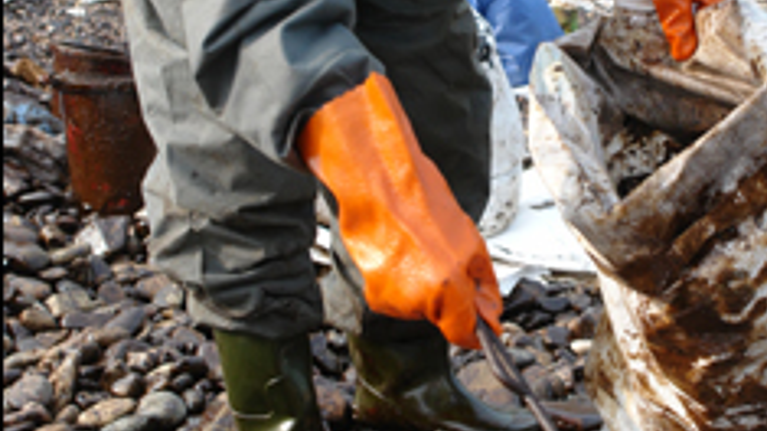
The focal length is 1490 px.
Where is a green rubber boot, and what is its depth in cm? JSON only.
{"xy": [288, 429], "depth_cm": 172.7}
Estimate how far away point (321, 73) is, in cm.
133.0
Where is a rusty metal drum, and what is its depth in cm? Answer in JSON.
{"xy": [102, 125], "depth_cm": 264.9}
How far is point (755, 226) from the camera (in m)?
1.506
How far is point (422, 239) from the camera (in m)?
1.312
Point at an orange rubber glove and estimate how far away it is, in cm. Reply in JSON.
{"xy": [399, 213], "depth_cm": 132.0}
